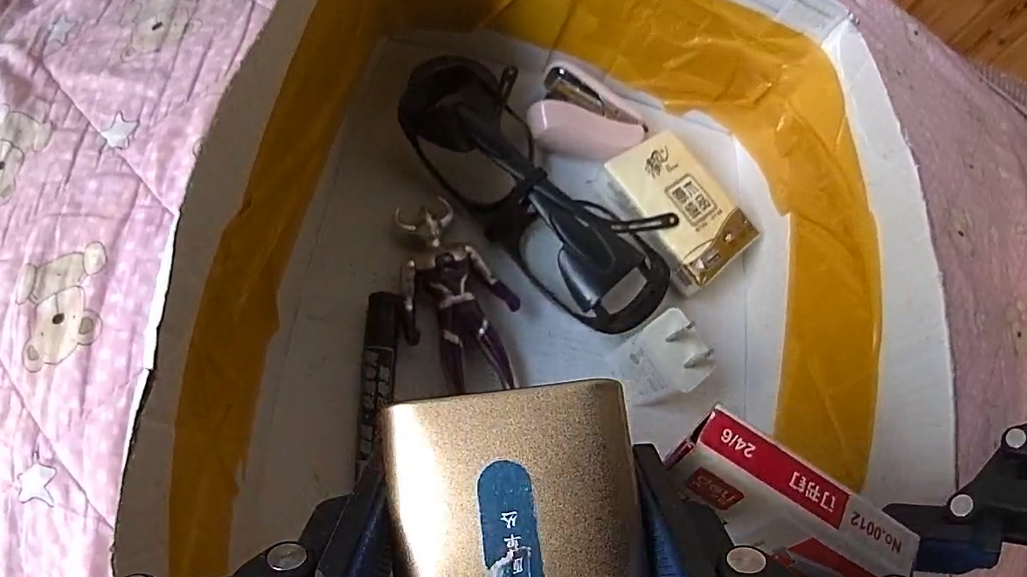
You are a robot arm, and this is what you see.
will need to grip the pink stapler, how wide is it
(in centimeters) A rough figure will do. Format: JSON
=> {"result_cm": 5}
